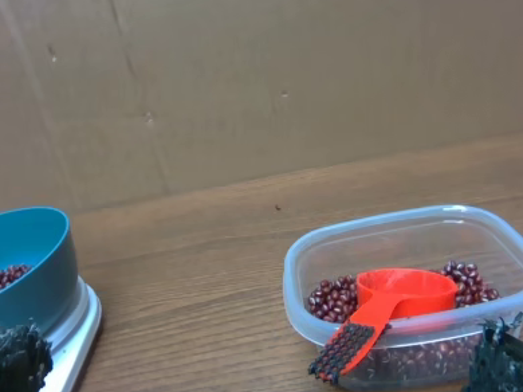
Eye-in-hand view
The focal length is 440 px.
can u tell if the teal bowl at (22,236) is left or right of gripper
Left
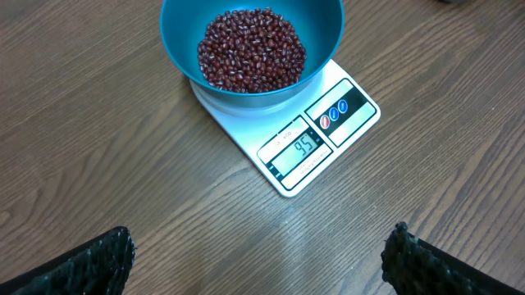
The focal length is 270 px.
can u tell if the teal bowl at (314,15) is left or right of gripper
Right
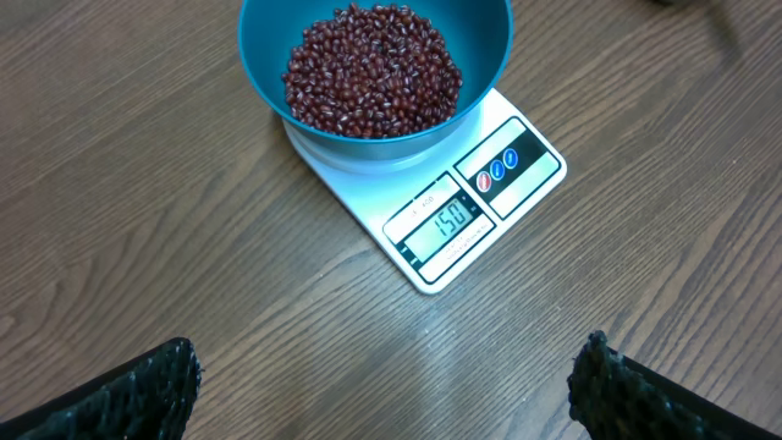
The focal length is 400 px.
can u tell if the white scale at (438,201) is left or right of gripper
Right
